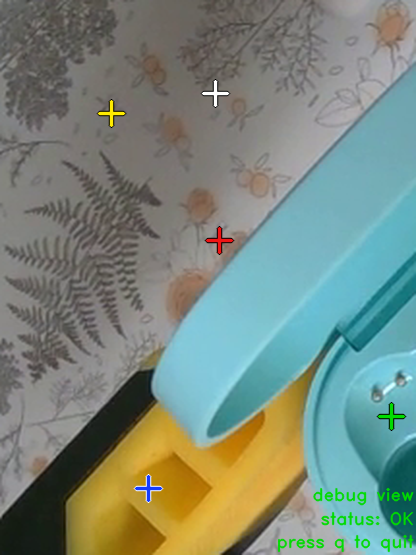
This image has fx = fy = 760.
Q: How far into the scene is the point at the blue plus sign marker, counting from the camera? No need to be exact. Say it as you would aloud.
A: Eleven centimetres
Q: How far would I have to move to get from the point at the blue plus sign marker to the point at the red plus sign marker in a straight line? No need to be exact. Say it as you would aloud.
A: Thirty-three centimetres
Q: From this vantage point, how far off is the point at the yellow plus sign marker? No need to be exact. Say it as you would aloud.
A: Forty-six centimetres
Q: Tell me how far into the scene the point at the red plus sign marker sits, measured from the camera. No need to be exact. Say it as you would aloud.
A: Forty-four centimetres
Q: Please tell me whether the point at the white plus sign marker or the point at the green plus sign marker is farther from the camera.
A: The point at the white plus sign marker
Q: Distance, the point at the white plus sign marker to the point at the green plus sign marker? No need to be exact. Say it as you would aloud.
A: Thirty-five centimetres
